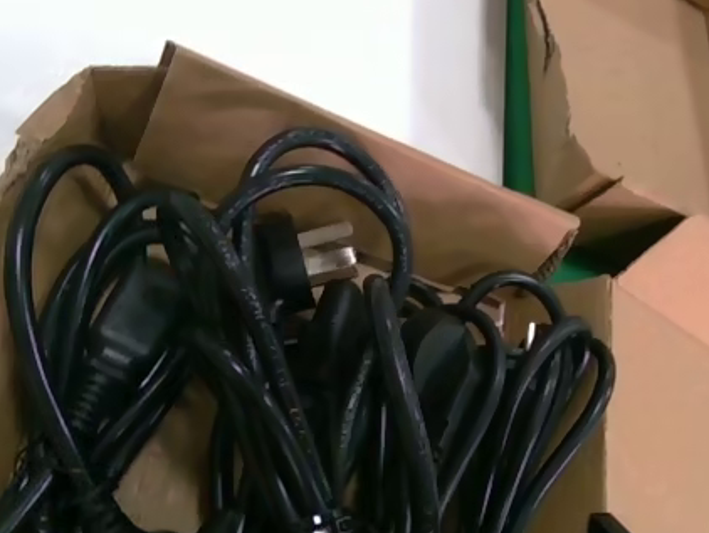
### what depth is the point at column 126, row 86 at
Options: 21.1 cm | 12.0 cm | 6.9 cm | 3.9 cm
21.1 cm

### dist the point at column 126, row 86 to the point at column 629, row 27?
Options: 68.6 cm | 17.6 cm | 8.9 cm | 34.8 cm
34.8 cm

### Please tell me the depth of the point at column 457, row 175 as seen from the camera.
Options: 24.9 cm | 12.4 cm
24.9 cm

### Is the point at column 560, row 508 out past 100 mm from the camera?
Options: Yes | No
Yes

